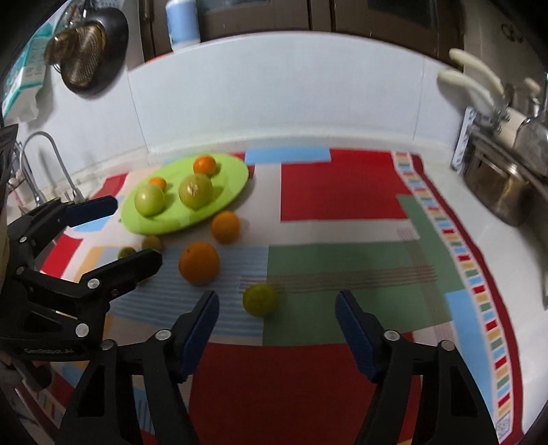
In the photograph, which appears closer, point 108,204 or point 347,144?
point 108,204

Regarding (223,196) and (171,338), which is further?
(223,196)

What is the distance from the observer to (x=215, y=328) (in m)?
0.17

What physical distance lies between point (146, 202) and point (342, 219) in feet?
0.89

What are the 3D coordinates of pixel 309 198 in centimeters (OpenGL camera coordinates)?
(4.5, 5.2, -29.1)

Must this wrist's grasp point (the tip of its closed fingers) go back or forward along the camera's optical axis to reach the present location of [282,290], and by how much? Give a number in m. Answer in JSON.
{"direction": "forward", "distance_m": 0.064}

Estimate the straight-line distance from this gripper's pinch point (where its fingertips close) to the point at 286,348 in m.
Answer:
0.06

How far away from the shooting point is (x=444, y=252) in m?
0.20

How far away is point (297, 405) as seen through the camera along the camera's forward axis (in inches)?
4.67

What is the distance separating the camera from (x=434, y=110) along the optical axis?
298 mm

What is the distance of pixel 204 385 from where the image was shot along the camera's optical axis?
13.0 centimetres

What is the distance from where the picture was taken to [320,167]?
34.1cm

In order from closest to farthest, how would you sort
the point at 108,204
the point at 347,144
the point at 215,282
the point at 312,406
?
the point at 312,406, the point at 108,204, the point at 215,282, the point at 347,144

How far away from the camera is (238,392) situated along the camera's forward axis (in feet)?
0.42

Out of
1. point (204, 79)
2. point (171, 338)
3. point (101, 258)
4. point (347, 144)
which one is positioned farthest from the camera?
point (347, 144)

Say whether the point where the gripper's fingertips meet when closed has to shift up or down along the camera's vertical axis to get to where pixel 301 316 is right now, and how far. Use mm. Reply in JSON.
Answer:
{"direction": "down", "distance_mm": 34}

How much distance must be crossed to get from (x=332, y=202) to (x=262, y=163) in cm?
16.0

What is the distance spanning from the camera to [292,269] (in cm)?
20.9

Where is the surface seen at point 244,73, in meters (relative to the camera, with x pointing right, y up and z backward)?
(-0.057, 0.287, -0.290)

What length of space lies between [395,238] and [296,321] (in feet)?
0.52

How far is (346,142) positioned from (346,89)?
0.11 metres

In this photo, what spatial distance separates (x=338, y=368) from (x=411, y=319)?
8.3 cm

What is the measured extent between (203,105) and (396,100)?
37.8 centimetres

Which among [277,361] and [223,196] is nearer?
[277,361]

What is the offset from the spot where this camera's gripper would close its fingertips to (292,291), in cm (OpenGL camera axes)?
(1.3, -1.6, -6.2)

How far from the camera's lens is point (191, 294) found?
192 millimetres

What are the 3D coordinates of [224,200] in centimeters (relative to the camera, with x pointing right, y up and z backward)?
(-7.0, 4.7, -27.1)
